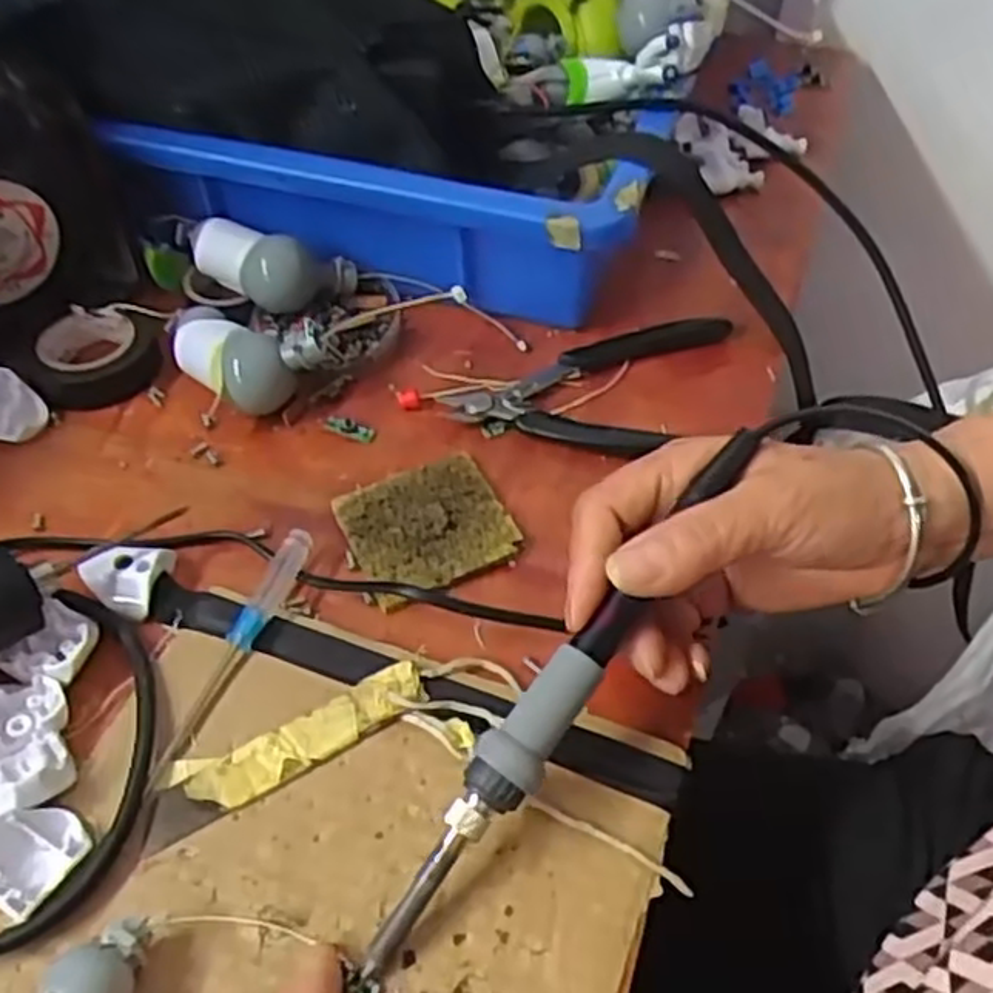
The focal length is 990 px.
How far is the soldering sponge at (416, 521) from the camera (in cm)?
41.2
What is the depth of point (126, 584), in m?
0.387
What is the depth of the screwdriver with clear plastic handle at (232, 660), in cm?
36.8
